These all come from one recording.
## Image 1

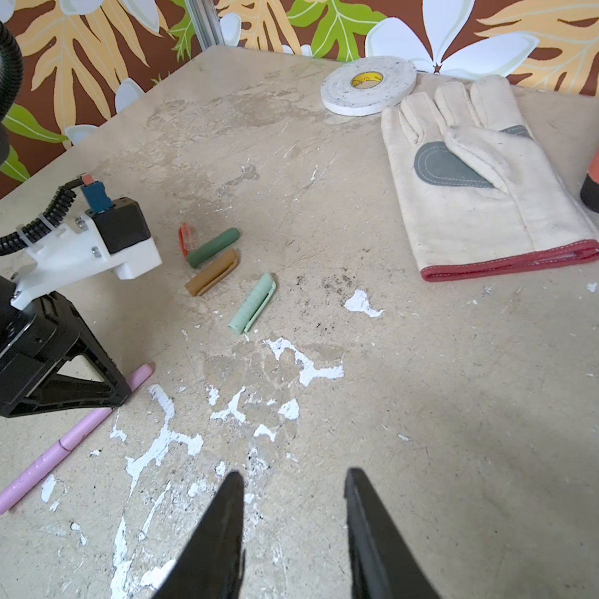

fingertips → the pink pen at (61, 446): 24.5 centimeters
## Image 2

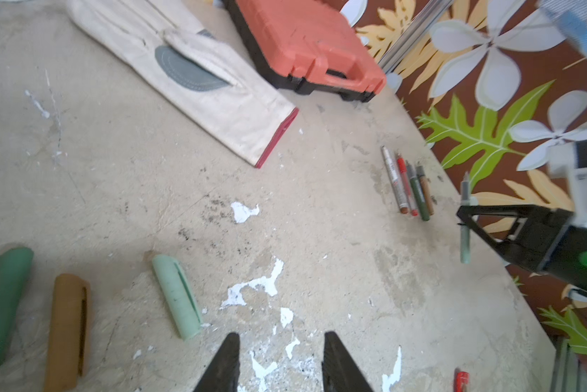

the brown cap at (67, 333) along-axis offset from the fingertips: 2.6 centimeters
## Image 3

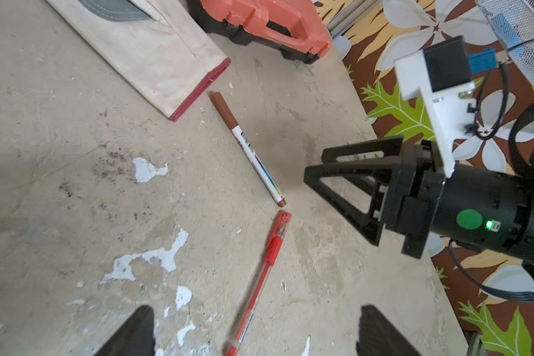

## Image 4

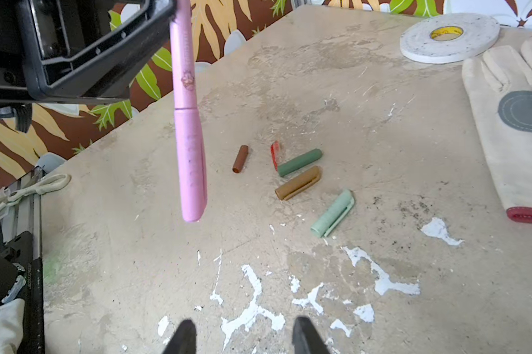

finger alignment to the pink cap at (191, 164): Left by 2.7 centimeters, then up by 1.5 centimeters
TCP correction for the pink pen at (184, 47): Left by 3.0 centimeters, then up by 6.8 centimeters
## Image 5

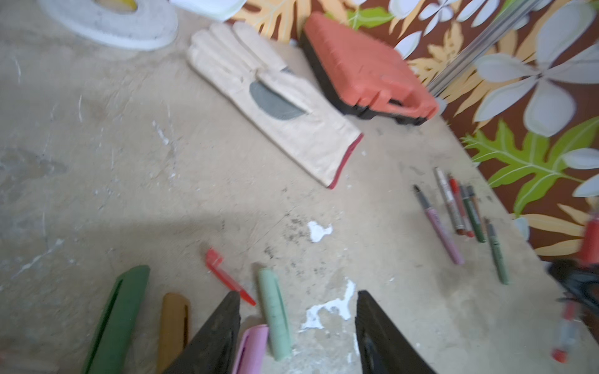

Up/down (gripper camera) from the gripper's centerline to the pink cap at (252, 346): Down
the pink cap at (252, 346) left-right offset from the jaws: Left by 3.0 centimeters
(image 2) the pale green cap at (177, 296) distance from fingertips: 9.8 centimeters
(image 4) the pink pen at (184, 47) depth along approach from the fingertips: 9.9 centimeters
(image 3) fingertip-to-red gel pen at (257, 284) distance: 17.5 centimeters
